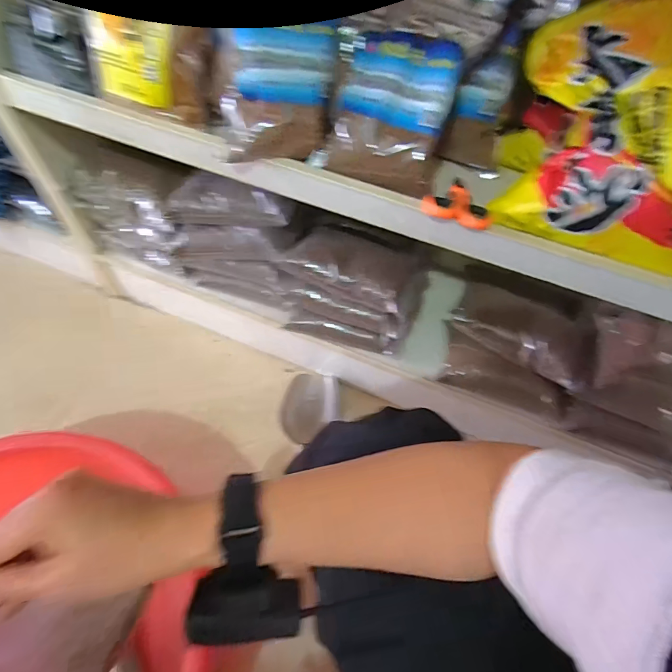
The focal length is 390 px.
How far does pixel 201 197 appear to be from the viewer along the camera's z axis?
0.649 m

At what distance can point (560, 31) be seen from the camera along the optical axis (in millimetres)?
436

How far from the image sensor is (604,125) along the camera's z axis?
0.393 m

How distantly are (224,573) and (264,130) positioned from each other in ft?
1.533

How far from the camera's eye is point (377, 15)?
1.550 feet

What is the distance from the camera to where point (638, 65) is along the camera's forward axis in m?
0.387

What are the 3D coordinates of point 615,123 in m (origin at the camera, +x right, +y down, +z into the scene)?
(0.280, -0.213, 0.391)

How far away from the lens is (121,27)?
46.1 cm

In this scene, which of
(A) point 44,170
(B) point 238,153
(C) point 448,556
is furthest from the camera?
(A) point 44,170

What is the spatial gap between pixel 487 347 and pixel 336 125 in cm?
44.0

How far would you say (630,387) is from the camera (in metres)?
0.607

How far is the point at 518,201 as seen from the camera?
43.7 cm

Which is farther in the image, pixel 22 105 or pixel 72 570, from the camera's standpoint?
pixel 22 105

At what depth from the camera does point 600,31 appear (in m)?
0.403

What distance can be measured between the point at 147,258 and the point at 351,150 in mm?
520

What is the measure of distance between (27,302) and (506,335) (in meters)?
1.206

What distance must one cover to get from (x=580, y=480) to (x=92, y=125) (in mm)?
718

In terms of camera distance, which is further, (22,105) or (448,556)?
(22,105)

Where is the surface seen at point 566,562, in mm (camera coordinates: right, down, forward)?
(110, 108, 186)

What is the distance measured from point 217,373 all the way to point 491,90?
2.473ft

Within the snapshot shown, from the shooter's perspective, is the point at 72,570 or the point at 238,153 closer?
the point at 72,570

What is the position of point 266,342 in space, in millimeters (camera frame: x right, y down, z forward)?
(-155, 15, 873)

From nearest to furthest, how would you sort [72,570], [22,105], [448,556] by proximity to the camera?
[72,570] → [448,556] → [22,105]
